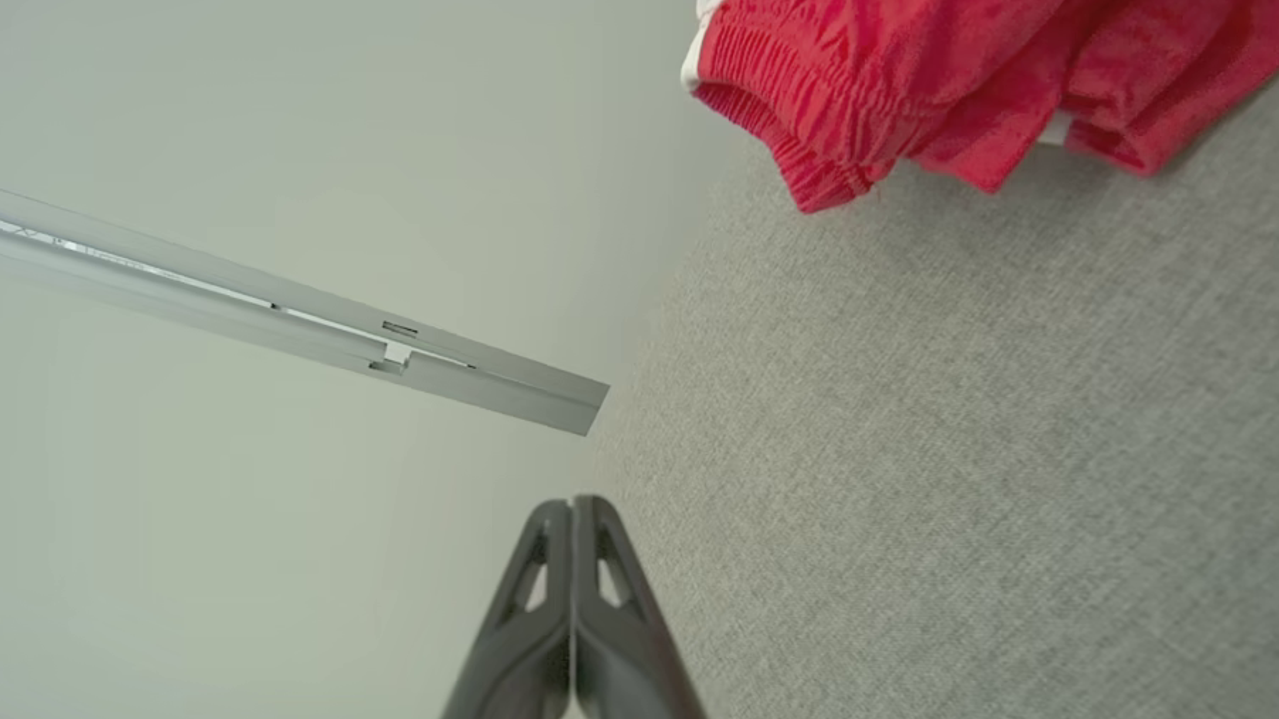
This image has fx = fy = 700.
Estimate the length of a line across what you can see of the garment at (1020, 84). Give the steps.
Real span ≈ 13.8 cm
Endpoints: (691, 84), (1264, 84)
Span in pixels = 1264 − 691 = 573 px
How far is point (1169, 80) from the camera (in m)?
0.130
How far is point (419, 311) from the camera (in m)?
0.719
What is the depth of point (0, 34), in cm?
54.9
